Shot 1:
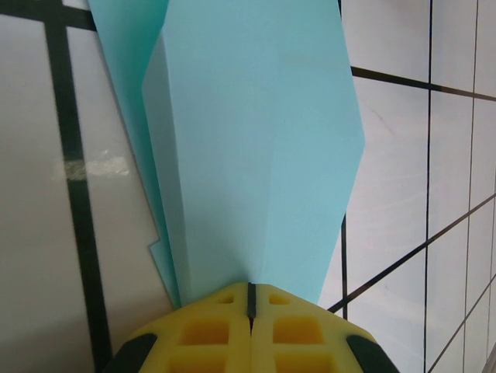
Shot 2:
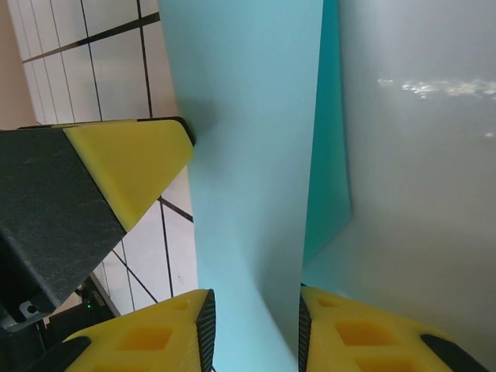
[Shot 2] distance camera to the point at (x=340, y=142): 3.4 in
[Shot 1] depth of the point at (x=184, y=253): 3.0 in
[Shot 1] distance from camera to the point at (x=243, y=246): 3.4 in
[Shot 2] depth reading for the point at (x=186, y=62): 5.4 in
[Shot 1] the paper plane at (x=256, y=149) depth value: 3.4 in
